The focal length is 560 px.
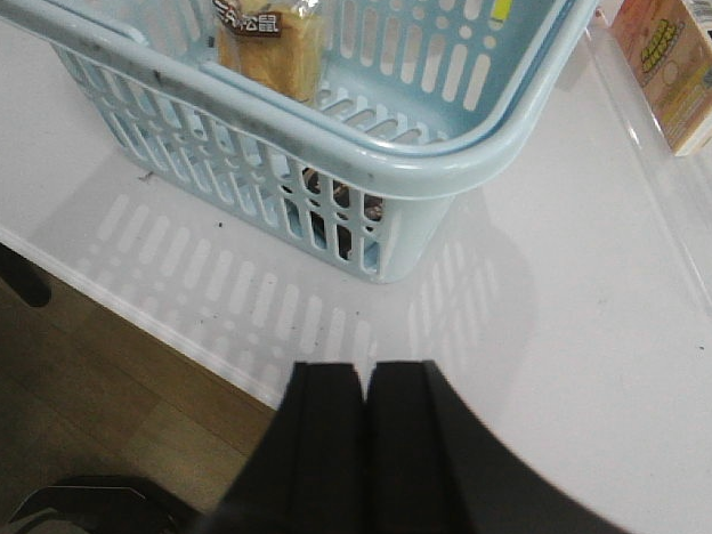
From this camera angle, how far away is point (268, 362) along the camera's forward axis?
0.38 meters

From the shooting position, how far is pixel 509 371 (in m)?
0.39

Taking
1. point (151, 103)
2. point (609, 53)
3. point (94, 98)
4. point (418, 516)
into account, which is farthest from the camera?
point (609, 53)

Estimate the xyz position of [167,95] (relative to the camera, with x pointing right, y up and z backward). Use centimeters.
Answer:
(-8.8, 8.0, -26.0)

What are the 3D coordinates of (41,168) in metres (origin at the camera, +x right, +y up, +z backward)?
(-0.247, 0.078, -0.443)

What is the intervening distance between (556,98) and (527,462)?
1.029ft

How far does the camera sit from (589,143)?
1.564 ft

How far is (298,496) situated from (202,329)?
0.33 m

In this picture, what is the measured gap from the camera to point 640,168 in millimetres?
466

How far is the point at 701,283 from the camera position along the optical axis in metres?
0.42

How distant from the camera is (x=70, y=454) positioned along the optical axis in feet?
3.58

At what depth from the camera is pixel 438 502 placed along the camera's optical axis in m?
0.08

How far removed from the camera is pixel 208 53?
0.49 metres

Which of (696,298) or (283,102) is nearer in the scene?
(283,102)

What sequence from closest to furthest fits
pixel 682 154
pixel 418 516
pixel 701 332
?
pixel 418 516 < pixel 701 332 < pixel 682 154

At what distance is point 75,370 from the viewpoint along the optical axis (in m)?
1.16

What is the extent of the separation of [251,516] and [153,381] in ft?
3.85

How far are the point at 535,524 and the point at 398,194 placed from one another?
182 millimetres

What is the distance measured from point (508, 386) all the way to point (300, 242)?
173mm

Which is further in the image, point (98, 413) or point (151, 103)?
point (98, 413)

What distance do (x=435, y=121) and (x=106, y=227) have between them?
0.898 feet

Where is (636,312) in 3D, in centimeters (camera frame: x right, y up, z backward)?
(20.1, -3.2, -40.8)

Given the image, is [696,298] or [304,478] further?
[696,298]
